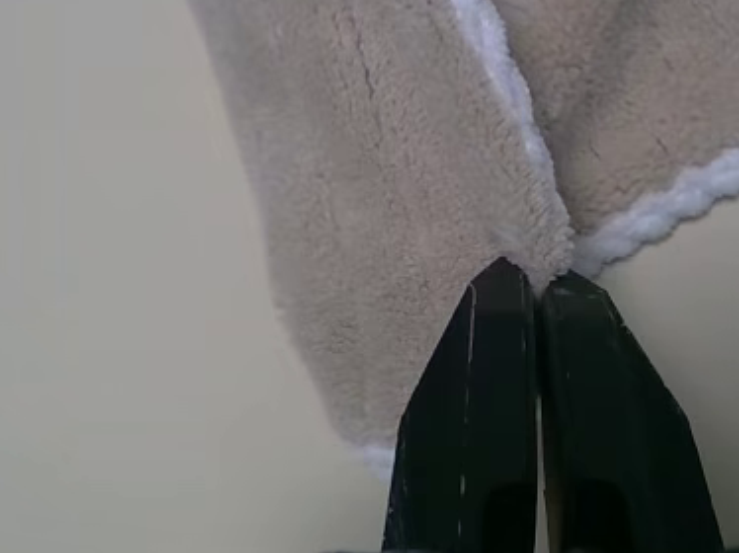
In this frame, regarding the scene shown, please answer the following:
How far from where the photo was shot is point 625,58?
0.491ft

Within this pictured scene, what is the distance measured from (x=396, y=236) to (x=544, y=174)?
31mm

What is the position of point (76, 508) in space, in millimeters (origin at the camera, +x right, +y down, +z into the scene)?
(-56, 45, 159)

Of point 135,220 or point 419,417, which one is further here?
point 135,220

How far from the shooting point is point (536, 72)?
15.0 cm

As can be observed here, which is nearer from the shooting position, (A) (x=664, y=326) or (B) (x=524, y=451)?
(B) (x=524, y=451)

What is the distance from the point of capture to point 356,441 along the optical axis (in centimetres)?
15.6

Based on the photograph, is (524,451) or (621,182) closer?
(524,451)

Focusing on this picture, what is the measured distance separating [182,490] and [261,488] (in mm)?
15

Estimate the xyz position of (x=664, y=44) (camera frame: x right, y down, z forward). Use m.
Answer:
(0.060, -0.047, 0.150)

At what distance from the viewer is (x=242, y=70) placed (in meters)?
0.159

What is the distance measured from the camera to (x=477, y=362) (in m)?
0.102

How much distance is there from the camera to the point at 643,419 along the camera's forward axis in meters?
0.089

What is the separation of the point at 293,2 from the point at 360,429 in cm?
8.6

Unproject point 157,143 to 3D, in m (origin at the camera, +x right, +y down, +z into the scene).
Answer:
(-0.044, -0.028, 0.166)

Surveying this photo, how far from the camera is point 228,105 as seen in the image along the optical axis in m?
0.161

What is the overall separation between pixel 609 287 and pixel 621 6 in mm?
57

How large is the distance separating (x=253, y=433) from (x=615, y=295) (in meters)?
0.078

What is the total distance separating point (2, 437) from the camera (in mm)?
161

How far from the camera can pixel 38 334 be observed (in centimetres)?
16.3

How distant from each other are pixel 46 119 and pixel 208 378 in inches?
2.54
